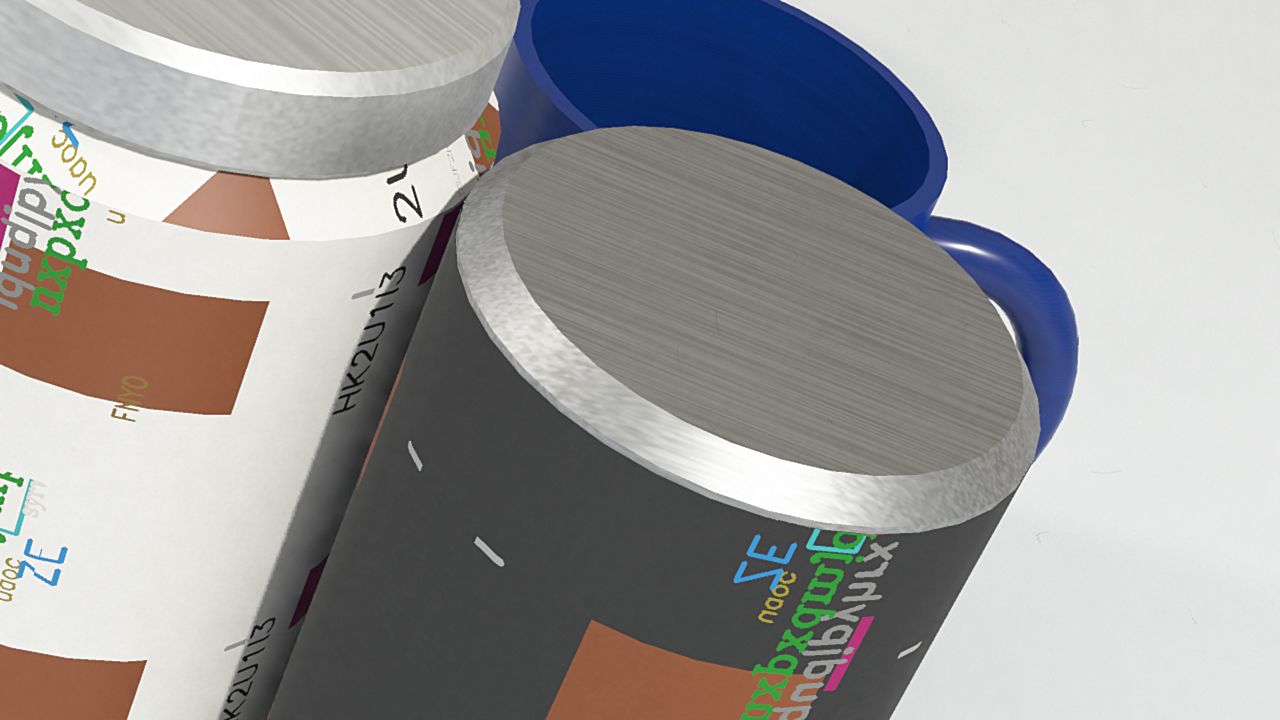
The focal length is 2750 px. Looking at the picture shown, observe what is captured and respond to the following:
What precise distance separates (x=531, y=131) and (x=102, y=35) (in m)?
0.100

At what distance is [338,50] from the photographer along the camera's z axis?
315mm

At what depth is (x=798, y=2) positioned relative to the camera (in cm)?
64.9

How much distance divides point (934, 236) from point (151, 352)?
5.67 inches

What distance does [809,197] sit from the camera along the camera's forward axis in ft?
1.135

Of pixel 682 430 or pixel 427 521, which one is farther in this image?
pixel 427 521

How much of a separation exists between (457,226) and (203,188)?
3.0cm

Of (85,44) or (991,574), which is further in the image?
(991,574)

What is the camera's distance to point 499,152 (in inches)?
15.75

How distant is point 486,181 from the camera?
1.075 feet

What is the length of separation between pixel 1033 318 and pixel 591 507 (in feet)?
0.474

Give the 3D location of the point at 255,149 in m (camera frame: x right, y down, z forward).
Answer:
(-0.044, -0.024, 0.311)

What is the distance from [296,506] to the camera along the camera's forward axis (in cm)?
35.1

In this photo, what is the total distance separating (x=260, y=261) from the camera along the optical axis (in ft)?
1.042

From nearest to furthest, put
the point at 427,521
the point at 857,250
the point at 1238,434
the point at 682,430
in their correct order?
the point at 682,430, the point at 427,521, the point at 857,250, the point at 1238,434

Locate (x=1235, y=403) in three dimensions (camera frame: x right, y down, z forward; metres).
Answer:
(0.124, 0.009, 0.571)

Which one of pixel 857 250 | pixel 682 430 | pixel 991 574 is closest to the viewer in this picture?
pixel 682 430

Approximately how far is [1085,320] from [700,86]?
0.519ft

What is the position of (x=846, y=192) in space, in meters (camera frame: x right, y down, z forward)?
(0.026, -0.021, 0.350)

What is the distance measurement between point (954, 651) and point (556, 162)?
169 millimetres

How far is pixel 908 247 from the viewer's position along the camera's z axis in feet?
1.131

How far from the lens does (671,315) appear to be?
1.027 ft
